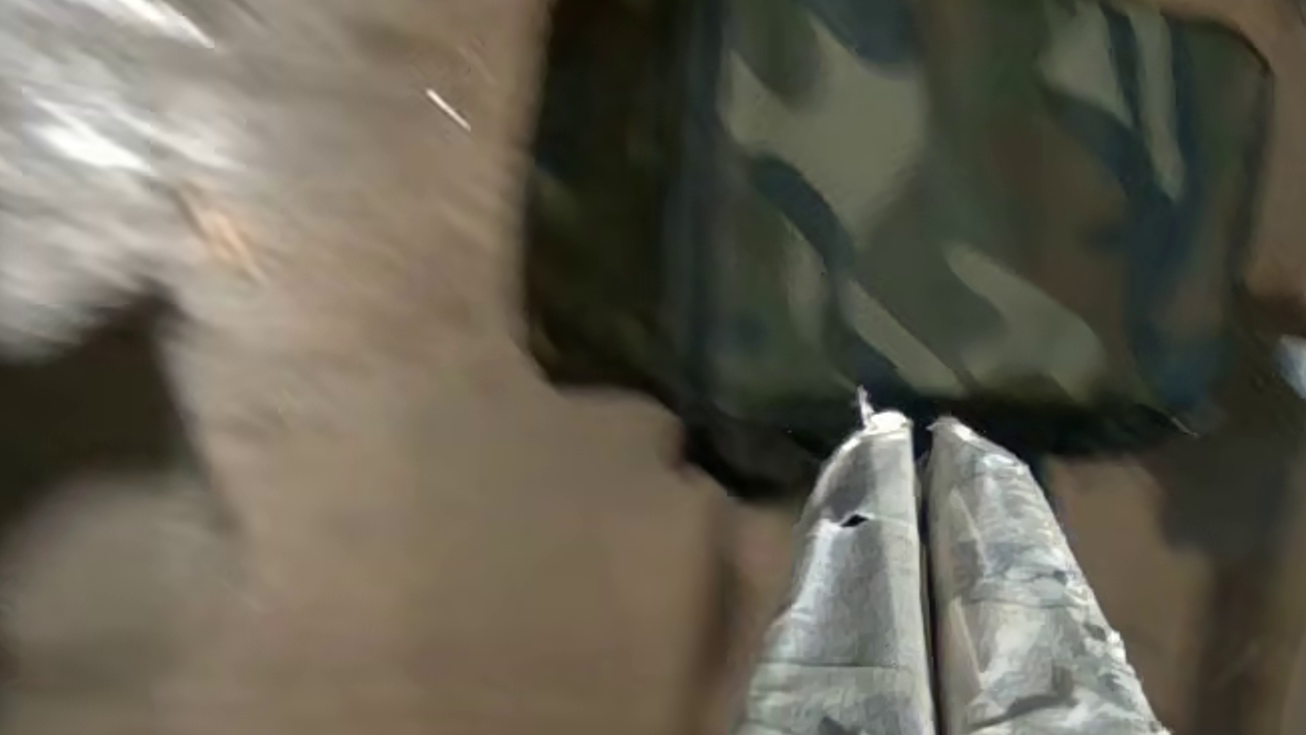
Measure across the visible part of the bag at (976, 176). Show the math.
Actual span ≈ 35.7 cm
Opposite edges: (540, 109), (1253, 219)
Span in pixels = √((1253 − 540)² + (219 − 109)²) = 721 px
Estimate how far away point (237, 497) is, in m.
0.600
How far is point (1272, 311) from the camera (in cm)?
93.1
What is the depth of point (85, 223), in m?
0.551
